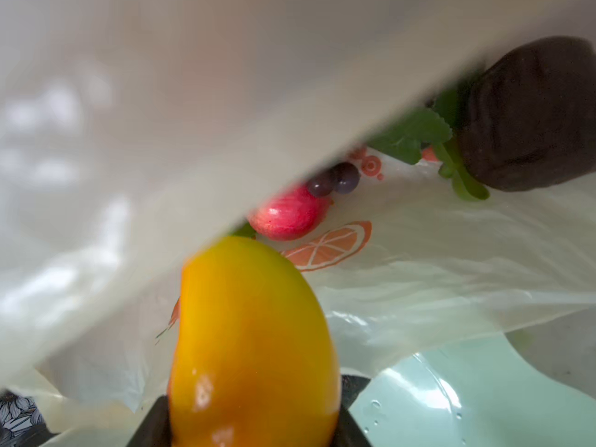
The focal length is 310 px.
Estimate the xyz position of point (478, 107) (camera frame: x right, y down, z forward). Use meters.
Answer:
(0.077, -0.047, 0.155)

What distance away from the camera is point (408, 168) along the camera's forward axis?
0.696 feet

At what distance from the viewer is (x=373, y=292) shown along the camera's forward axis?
152mm

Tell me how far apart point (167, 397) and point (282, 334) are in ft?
0.131

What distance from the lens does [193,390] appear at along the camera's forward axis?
0.227 ft

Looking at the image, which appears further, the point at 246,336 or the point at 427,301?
the point at 427,301

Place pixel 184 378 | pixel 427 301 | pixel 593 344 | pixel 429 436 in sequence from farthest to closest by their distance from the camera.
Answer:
pixel 429 436 → pixel 593 344 → pixel 427 301 → pixel 184 378

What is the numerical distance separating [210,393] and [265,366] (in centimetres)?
1.4

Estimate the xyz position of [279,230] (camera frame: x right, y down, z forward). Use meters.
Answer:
(-0.014, 0.005, 0.203)

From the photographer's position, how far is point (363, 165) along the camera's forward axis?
224 mm

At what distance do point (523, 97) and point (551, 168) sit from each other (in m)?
0.029

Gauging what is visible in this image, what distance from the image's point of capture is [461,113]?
0.529 ft

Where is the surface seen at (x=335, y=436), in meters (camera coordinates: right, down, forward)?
(0.009, 0.049, 0.077)

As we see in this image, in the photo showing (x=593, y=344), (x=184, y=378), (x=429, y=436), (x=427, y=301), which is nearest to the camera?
(x=184, y=378)

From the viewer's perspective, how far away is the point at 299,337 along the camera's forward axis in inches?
3.08

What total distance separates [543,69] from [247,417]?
15.7 cm

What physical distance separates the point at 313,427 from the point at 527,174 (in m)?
0.136

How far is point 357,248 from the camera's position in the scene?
171mm

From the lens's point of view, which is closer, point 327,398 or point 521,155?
point 327,398

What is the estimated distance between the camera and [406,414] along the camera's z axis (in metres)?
0.223

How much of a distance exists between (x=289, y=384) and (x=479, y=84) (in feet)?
0.487

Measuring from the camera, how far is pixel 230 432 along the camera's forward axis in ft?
0.217

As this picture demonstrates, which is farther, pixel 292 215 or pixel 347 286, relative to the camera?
pixel 292 215
